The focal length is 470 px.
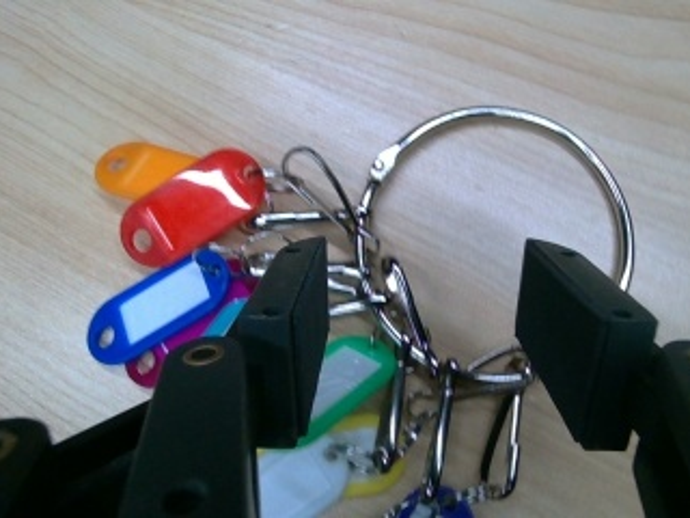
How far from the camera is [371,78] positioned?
0.160m

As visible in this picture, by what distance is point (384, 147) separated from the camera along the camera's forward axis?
0.154 metres

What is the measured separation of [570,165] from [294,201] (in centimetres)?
9.1

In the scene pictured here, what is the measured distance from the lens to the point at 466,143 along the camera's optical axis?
5.97 inches

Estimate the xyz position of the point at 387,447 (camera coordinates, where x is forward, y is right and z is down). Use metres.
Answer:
(0.128, 0.012, 0.052)

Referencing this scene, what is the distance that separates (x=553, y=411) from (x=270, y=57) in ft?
0.483

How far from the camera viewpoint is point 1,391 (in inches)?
5.88

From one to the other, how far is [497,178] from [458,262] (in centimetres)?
3.1

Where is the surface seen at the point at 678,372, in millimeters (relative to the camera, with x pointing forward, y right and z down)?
(60, 46, 16)

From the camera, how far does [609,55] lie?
0.504ft

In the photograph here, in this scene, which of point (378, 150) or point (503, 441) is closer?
point (503, 441)

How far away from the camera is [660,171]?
144mm

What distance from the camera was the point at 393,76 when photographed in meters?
0.159

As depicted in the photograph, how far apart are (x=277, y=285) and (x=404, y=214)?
0.073 m

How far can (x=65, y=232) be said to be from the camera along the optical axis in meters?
0.158

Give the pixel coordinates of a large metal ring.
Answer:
(531, 162)

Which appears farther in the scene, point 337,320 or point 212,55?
point 212,55
